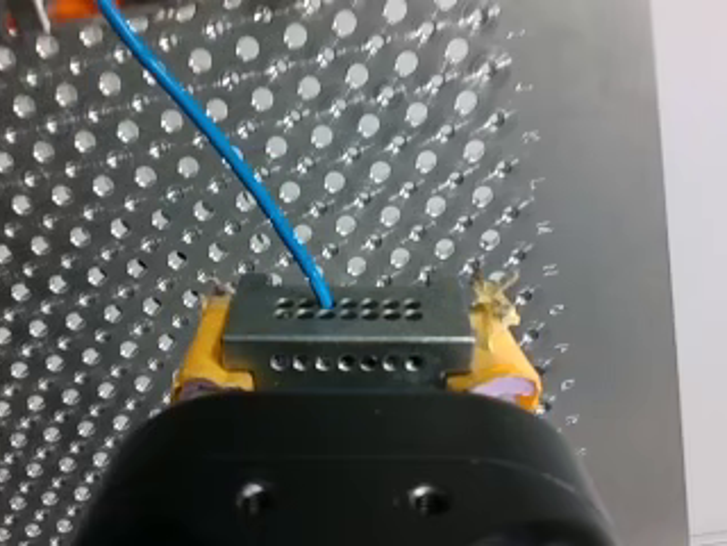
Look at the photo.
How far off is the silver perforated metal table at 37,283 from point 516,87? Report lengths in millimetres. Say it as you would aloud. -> Two hundred thirty-seven millimetres.
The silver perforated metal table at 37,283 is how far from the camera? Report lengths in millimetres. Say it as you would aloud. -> Three hundred twenty-three millimetres.
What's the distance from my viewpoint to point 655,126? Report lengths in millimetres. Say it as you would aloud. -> Three hundred millimetres.
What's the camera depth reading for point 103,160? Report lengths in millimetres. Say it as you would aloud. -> Two hundred ninety-eight millimetres.
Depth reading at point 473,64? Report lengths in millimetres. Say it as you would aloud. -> Two hundred ninety-five millimetres.
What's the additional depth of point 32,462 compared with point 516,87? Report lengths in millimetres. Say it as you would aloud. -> Sixty-eight millimetres.
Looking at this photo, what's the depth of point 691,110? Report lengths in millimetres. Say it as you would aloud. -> Three hundred three millimetres.
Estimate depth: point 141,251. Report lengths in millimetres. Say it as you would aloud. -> Three hundred fourteen millimetres.
